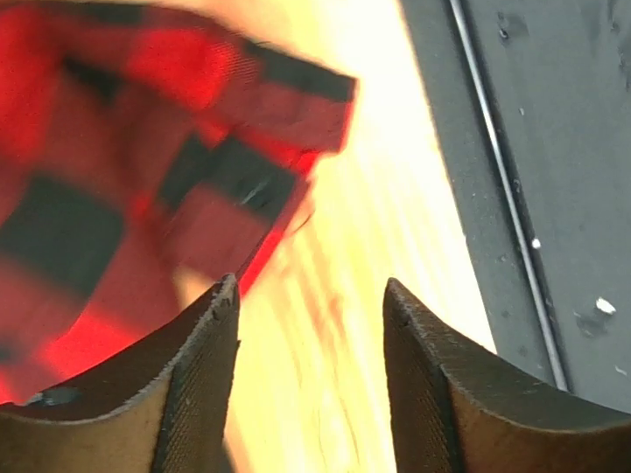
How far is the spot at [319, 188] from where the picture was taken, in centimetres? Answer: It's about 23.3 cm away.
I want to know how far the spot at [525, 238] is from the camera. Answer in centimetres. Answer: 22.9 cm from the camera.
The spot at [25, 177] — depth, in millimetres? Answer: Somewhere near 232 mm.
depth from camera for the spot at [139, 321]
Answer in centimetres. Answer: The depth is 24.3 cm.
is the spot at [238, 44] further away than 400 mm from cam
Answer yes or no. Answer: No.
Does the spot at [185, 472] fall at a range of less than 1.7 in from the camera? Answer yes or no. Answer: No.
